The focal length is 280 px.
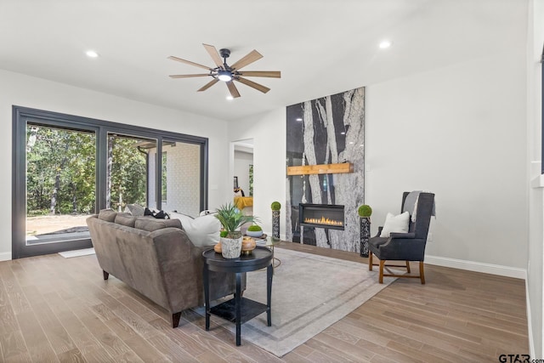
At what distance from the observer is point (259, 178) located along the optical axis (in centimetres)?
660

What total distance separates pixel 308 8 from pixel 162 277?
9.10 ft

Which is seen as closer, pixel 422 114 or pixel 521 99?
pixel 521 99

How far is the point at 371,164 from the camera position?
15.8 feet

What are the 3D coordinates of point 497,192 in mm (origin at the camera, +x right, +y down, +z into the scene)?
(2969, 145, 3645)

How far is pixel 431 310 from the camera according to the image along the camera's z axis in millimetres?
2547

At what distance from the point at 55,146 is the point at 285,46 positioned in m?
4.41

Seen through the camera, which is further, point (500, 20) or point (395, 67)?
point (395, 67)

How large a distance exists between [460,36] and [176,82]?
406 cm

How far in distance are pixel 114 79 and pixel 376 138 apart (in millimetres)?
4482

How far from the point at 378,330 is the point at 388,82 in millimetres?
3861

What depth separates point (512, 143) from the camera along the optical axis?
140 inches

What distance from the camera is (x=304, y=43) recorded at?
11.1 ft

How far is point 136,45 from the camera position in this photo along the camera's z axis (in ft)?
11.2

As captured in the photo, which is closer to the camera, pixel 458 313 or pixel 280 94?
pixel 458 313

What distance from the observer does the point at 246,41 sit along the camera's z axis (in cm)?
331

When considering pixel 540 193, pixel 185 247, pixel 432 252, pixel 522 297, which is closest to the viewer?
pixel 540 193

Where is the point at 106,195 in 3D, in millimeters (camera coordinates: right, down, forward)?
(-3173, 261, 5316)

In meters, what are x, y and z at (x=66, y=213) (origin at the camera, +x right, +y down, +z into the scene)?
(-3.71, 0.58, 5.01)

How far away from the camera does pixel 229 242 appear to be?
82.0 inches

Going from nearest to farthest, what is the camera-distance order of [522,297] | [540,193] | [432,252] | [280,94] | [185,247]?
[540,193]
[185,247]
[522,297]
[432,252]
[280,94]

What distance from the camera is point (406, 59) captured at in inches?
149

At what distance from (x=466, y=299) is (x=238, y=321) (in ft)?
7.76
